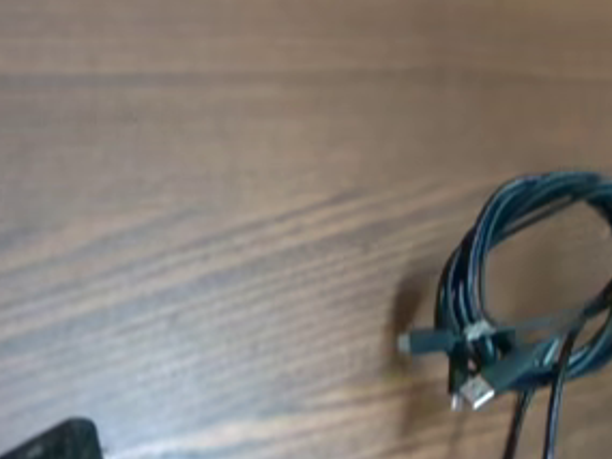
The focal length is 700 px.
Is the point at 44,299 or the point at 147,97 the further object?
the point at 147,97

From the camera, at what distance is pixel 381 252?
43.4 cm

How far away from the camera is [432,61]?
531 mm

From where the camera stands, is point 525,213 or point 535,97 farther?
point 535,97

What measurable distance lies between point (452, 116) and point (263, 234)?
0.611 ft

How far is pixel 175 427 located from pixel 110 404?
3.2cm

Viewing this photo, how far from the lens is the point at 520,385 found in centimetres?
33.3

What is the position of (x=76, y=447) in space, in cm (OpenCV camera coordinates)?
(-2.8, 2.7, 9.4)

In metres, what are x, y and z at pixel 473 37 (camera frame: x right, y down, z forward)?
(0.138, -0.159, 0.561)

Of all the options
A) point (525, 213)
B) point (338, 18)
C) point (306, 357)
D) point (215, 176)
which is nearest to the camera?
point (525, 213)

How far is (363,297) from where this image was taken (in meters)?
0.416

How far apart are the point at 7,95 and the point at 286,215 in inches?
6.33

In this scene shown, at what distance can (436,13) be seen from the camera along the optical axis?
557mm

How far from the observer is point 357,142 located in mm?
467

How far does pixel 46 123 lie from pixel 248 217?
4.61 inches

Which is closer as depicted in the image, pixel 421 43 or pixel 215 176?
pixel 215 176

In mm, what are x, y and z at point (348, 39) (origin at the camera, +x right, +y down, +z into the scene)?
(32, -138, 506)

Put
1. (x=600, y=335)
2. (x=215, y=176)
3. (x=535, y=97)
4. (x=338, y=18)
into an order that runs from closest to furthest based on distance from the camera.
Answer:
(x=600, y=335), (x=215, y=176), (x=338, y=18), (x=535, y=97)

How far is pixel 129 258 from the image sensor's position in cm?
37.8

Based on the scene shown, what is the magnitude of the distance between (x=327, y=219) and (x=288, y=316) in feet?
0.228

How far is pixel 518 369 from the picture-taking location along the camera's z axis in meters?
0.329

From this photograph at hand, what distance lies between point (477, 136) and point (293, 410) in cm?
25.5

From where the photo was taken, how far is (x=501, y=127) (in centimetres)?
52.5
